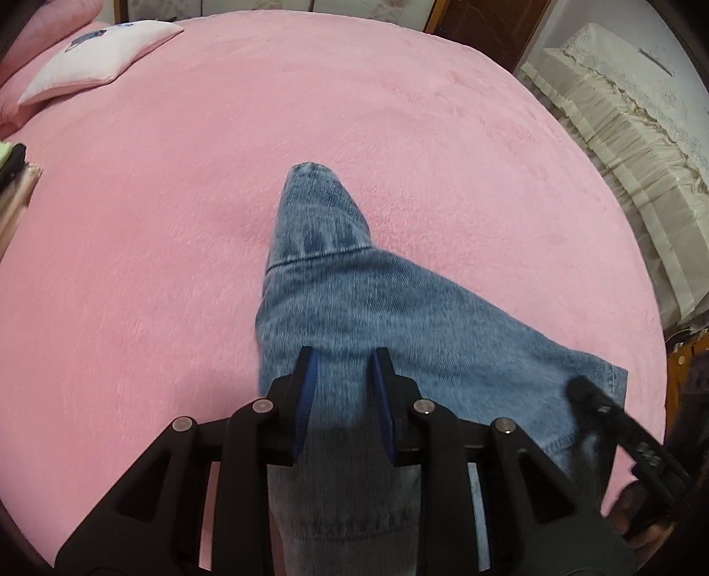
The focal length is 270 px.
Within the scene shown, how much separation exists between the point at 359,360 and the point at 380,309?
0.099ft

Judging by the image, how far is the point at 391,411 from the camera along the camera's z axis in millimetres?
84

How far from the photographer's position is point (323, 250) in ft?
0.487

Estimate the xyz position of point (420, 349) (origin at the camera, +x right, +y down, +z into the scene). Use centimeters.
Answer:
(3.7, 3.3, 13.7)

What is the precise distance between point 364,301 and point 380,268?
0.84 inches

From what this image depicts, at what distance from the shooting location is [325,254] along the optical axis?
14.8 cm

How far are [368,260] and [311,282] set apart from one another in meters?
0.033

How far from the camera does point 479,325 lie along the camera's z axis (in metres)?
0.152

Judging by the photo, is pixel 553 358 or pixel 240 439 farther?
pixel 553 358

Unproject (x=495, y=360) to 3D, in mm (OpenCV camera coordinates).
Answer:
(89, 45, 145)

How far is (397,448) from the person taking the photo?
70 mm

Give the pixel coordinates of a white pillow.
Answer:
(97, 53)

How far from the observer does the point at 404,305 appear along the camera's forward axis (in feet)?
0.479

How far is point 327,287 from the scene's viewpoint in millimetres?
142

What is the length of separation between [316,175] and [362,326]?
0.103 metres

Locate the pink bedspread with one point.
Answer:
(177, 221)

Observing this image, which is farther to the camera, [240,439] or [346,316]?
[346,316]

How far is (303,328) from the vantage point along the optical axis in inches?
5.11
